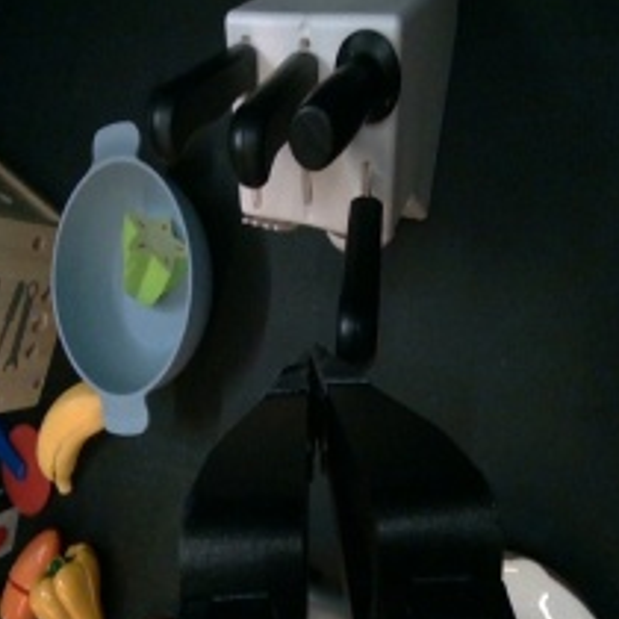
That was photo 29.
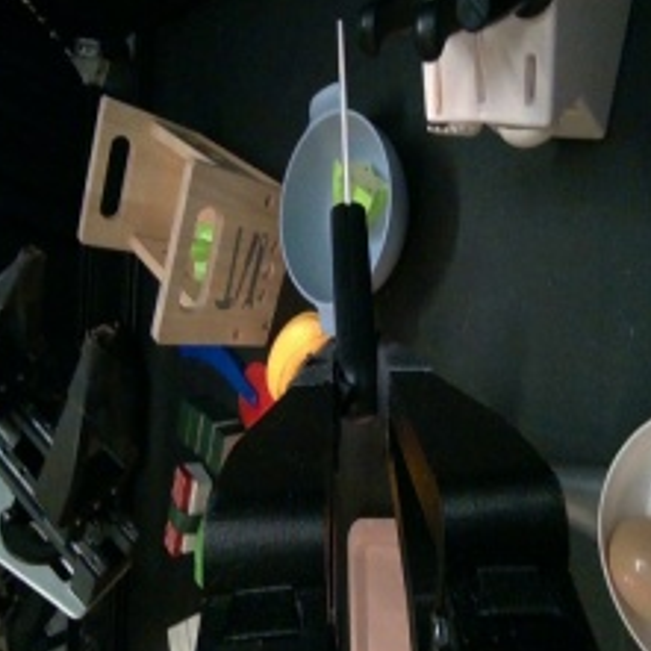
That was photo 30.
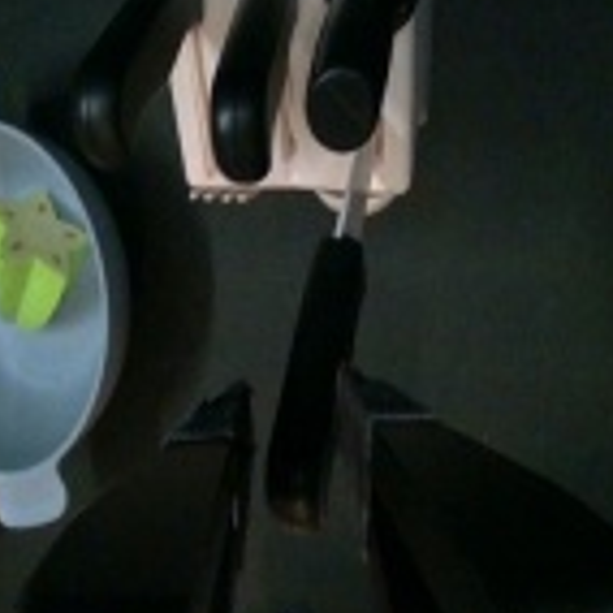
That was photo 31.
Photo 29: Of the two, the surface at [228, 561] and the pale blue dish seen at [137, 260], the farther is the pale blue dish seen at [137, 260].
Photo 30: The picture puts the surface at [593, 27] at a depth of 237 mm.
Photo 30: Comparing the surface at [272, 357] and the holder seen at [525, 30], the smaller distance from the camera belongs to the holder seen at [525, 30].
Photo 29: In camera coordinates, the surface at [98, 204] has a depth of 321 mm.
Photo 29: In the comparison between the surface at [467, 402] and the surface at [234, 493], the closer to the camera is the surface at [234, 493].
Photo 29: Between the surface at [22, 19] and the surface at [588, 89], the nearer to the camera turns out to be the surface at [588, 89].
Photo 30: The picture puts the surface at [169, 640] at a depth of 582 mm.
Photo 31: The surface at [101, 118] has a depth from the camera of 143 mm.
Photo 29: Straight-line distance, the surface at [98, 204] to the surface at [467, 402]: 264 mm.
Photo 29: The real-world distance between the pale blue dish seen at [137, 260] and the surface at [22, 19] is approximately 244 mm.
